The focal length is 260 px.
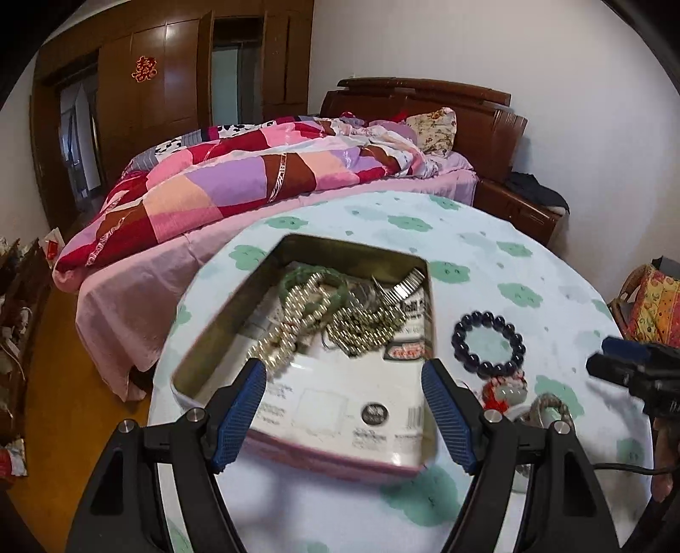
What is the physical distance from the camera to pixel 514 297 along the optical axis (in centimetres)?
27.5

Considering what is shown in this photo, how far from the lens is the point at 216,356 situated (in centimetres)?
17.4

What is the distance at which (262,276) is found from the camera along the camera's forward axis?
22.8 cm

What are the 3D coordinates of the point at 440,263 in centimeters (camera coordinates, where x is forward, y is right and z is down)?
(32.0, 12.6, -3.9)

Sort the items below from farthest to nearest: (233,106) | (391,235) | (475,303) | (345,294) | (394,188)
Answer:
(233,106) > (394,188) > (391,235) > (475,303) > (345,294)

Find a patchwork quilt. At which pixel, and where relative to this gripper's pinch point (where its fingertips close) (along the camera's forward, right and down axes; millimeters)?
[221,183], offset (544, -363, -363)

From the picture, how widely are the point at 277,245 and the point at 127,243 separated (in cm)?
60.5

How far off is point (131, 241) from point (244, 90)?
337.9cm

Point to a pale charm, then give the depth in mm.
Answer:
(506, 391), 171 mm

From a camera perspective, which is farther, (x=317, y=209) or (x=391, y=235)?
(x=317, y=209)

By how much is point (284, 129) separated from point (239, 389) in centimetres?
127.3

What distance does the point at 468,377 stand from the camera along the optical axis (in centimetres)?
19.5

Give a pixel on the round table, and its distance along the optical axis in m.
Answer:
[468, 264], 0.322 m

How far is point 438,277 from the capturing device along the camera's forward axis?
0.978ft

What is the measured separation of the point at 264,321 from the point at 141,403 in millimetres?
892

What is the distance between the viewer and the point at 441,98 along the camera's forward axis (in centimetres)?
137.0

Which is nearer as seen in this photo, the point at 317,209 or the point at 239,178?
the point at 317,209

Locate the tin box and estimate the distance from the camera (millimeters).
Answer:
(306, 366), 193 millimeters

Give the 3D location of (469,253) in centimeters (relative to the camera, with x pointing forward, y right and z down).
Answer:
(34.0, 18.1, -5.6)

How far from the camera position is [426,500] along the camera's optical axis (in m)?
0.12

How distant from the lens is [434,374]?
0.331 feet
